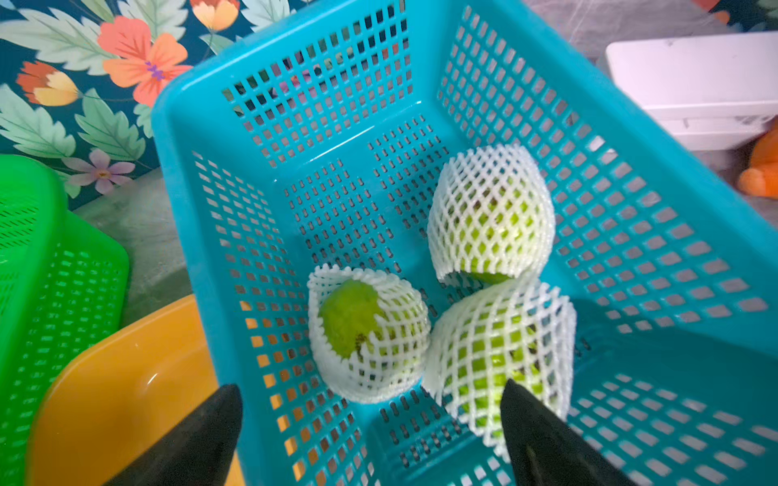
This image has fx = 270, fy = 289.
To be in line with the teal basket at x=197, y=177, the fingertips should slide 12.2 cm to the left.
Along where the gripper points, the separation between its tips and the teal basket at x=197, y=177 is 12.4 cm.
The vertical component of the teal basket at x=197, y=177's offset from the gripper axis, in the wrist image, is 4.3 cm up.
